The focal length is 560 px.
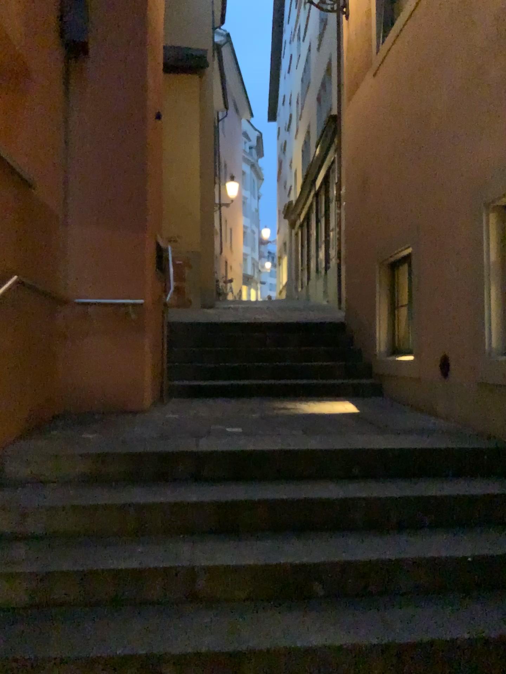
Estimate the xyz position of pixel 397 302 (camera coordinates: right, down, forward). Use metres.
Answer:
(1.25, -0.23, 4.84)

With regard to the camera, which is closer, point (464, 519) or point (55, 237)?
point (464, 519)

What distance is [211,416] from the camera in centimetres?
384

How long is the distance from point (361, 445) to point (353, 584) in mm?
871

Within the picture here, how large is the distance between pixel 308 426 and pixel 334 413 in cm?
58

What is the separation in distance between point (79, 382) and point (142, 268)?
974 millimetres

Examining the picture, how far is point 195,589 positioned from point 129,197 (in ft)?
9.87

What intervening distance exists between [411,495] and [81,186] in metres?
3.17

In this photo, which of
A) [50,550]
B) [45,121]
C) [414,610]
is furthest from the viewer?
[45,121]

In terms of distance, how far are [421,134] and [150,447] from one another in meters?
3.12

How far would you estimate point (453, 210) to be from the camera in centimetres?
375

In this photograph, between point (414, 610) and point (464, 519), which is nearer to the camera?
point (414, 610)

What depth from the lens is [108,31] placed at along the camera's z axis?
4.34 m

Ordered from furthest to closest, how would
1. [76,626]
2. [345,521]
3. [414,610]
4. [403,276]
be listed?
[403,276] > [345,521] > [414,610] > [76,626]

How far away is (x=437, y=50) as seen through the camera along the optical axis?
402 cm

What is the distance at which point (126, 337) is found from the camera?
426 centimetres

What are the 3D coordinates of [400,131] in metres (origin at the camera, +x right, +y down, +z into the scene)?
(1.26, -1.68, 4.76)

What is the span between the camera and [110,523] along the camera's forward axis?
2.53 meters

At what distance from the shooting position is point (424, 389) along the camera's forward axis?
4285 mm

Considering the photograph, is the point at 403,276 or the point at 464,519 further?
the point at 403,276

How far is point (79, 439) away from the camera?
9.73 feet

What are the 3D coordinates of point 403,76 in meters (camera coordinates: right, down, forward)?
(1.27, -2.13, 4.73)

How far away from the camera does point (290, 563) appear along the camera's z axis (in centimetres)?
229
